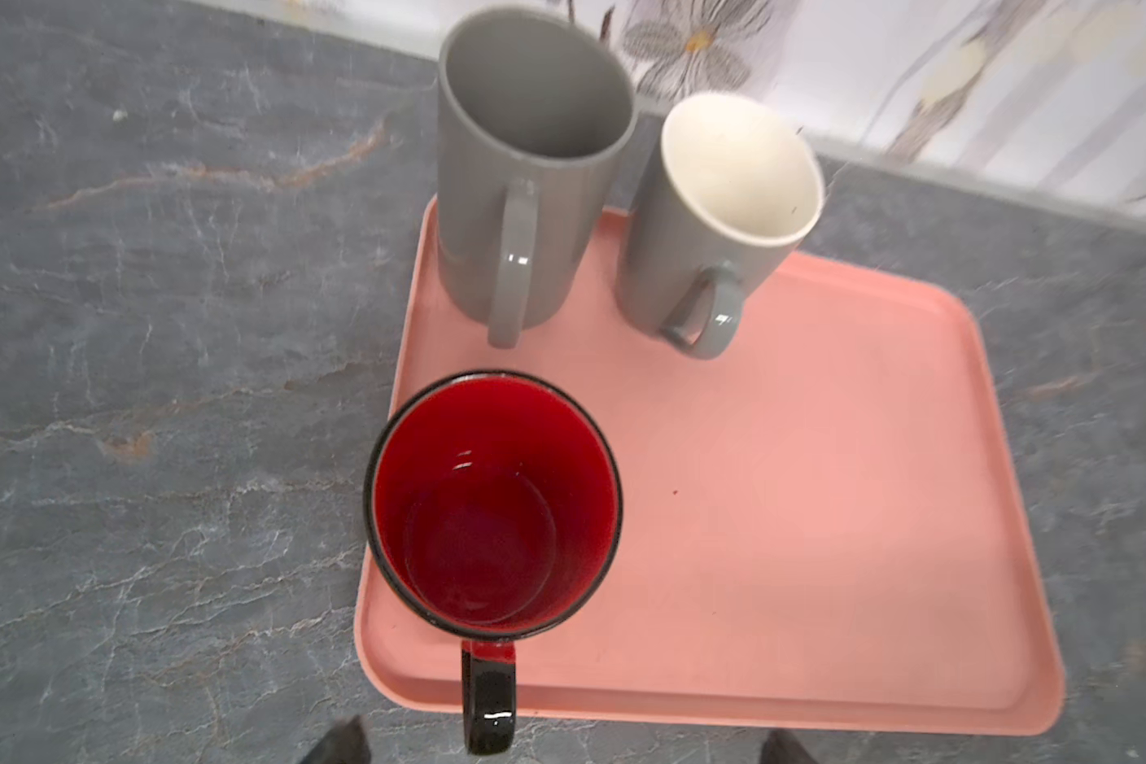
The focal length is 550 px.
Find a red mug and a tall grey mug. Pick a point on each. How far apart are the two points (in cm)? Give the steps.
Red mug: pixel (492, 479), depth ≈ 26.4 cm
Tall grey mug: pixel (731, 194), depth ≈ 28.3 cm
Offset across the image ≈ 18.3 cm
Depth offset = 28.3 - 26.4 = 1.9 cm
Straight-line distance = sqrt(offset across the image^2 + depth offset^2) = sqrt(18.3^2 + 1.9^2) = 18.4 cm
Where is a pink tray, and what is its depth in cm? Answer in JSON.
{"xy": [823, 591], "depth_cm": 29.8}
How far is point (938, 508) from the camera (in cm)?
33.6
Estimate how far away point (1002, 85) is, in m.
0.431
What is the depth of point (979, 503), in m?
0.344
